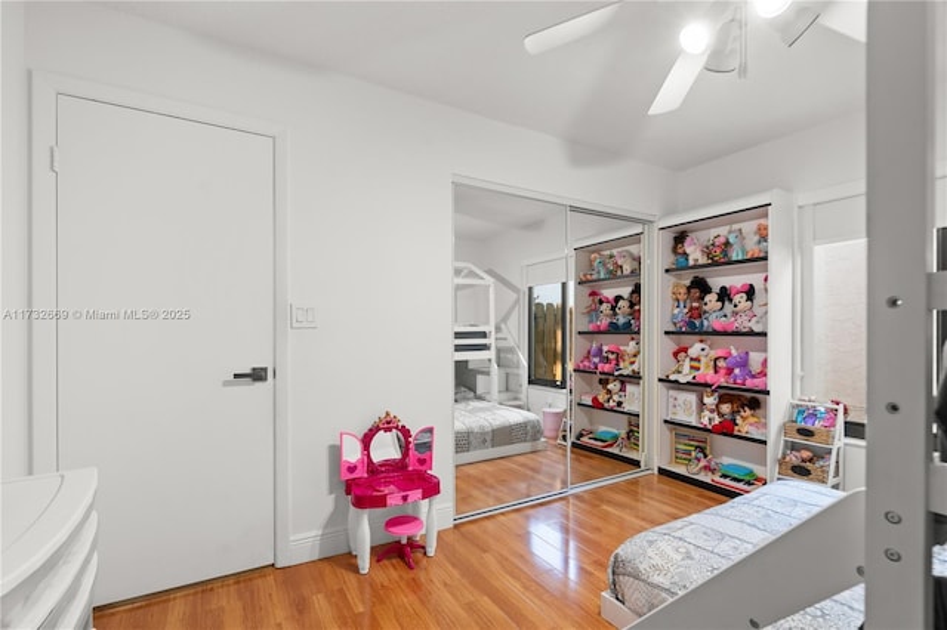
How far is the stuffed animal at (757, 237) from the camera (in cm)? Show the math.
Endpoints: (758, 220), (757, 258)
Actual size ~ 26.5 cm
Size in the image = sqrt((758 - 757)**2 + (258 - 220)**2) = 38 px
Focal length ~ 450 px
Distance from the camera = focal length * actual size / size in the image = 450 * 26.5 / 38 = 313.8 cm
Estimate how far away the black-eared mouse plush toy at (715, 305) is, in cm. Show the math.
Endpoints: (720, 286), (718, 331)
Actual size ~ 34.1 cm
Size in the image = sqrt((720 - 718)**2 + (331 - 286)**2) = 45 px
Distance from the camera = focal length * actual size / size in the image = 450 * 34.1 / 45 = 341.0 cm
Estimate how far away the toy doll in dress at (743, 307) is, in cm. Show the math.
Endpoints: (742, 283), (744, 332)
Actual size ~ 35.0 cm
Size in the image = sqrt((744 - 742)**2 + (332 - 283)**2) = 49 px
Distance from the camera = focal length * actual size / size in the image = 450 * 35.0 / 49 = 321.4 cm
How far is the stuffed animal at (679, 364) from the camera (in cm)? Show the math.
Endpoints: (687, 345), (678, 382)
Actual size ~ 30.2 cm
Size in the image = sqrt((687 - 678)**2 + (382 - 345)**2) = 38 px
Distance from the camera = focal length * actual size / size in the image = 450 * 30.2 / 38 = 357.6 cm
